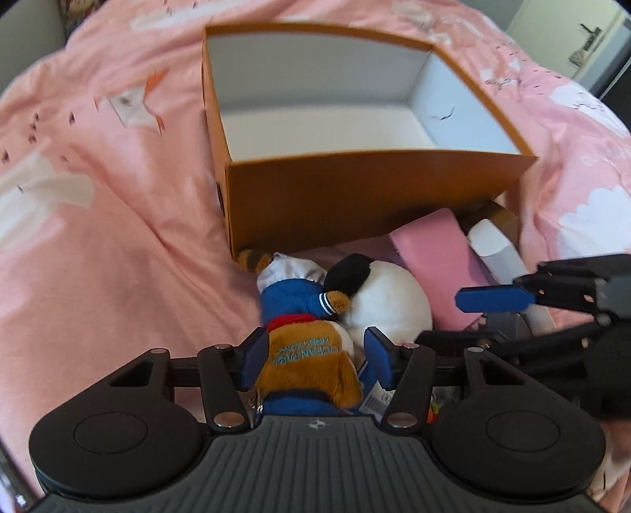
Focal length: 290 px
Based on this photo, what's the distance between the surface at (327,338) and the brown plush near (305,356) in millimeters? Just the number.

17

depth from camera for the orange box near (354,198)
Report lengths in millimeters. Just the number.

194

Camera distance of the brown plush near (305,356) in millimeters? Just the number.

143

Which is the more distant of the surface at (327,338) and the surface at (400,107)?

surface at (400,107)

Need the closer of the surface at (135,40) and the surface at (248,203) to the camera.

surface at (248,203)

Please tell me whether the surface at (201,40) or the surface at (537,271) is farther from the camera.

surface at (201,40)

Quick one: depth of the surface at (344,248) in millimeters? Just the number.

264

